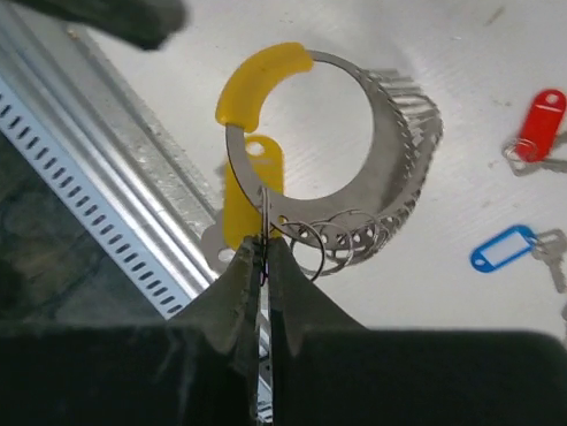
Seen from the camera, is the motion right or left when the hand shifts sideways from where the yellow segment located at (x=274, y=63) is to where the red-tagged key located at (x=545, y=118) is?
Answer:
right
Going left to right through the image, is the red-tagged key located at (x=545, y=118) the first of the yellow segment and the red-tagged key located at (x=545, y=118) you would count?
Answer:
no
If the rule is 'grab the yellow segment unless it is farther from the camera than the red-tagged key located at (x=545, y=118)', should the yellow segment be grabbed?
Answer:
yes
